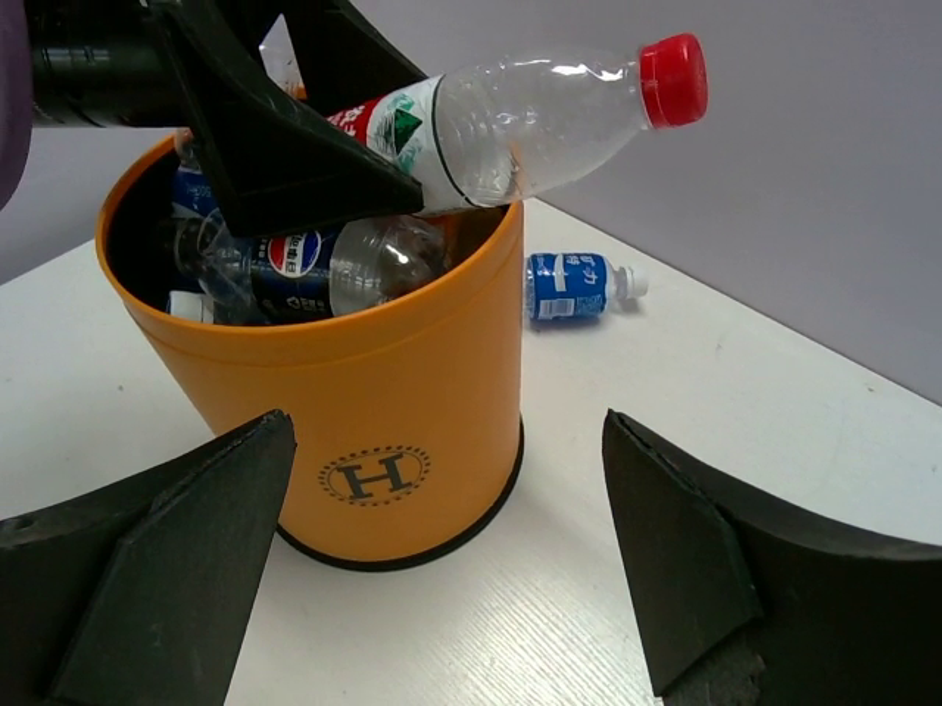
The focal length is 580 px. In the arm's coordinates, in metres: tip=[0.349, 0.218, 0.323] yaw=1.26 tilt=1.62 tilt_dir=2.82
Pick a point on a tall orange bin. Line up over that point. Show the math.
Tall orange bin: at (401, 390)
Spot straight below the gripper: (478, 694)
Gap right in the image ~ -0.030 m
Gap up in the image ~ 0.084 m
Image right, in the arm's axes = (cos(yaw), sin(yaw)) = (cos(1.26), sin(1.26)) = (0.306, 0.952)
Image up, in the arm's axes = (-sin(yaw), cos(yaw)) = (-0.952, 0.306)
Move = gap right * image right + gap up * image up = -0.030 * (0.306, 0.952) + 0.084 * (-0.952, 0.306) = (-0.089, -0.003) m
New position = tip + move = (0.349, 0.218) + (-0.089, -0.003) = (0.260, 0.215) m
Distance to move = sqrt((-0.089)**2 + (-0.003)**2) = 0.089 m
Lined up before the move (within 0.02 m)? 0.089 >= 0.02, so no
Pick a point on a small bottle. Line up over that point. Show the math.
Small bottle: at (567, 286)
Spot straight below the gripper: (478, 694)
Gap right in the image ~ 0.086 m
Gap up in the image ~ 0.324 m
Image right, in the arm's axes = (cos(yaw), sin(yaw)) = (cos(1.26), sin(1.26)) = (0.306, 0.952)
Image up, in the arm's axes = (-sin(yaw), cos(yaw)) = (-0.952, 0.306)
Move = gap right * image right + gap up * image up = 0.086 * (0.306, 0.952) + 0.324 * (-0.952, 0.306) = (-0.282, 0.181) m
New position = tip + move = (0.349, 0.218) + (-0.282, 0.181) = (0.067, 0.399) m
Distance to move = sqrt((-0.282)**2 + 0.181**2) = 0.335 m
Lined up before the move (within 0.02 m)? 0.335 >= 0.02, so no
